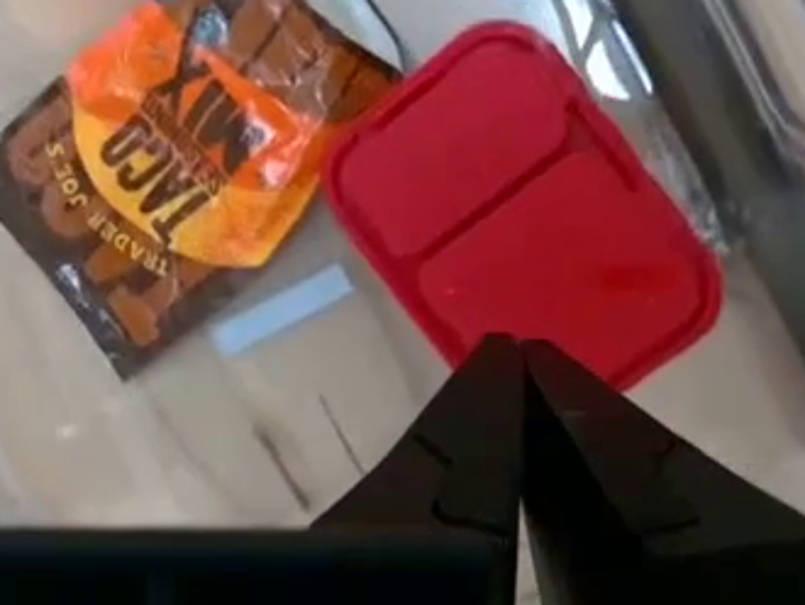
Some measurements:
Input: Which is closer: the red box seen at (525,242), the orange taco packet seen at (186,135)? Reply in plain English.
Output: The red box is the nearer one.
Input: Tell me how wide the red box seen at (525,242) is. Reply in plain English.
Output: Somewhere near 6.4 cm.
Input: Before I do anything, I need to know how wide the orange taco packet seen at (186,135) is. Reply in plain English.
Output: It's about 7.5 cm across.
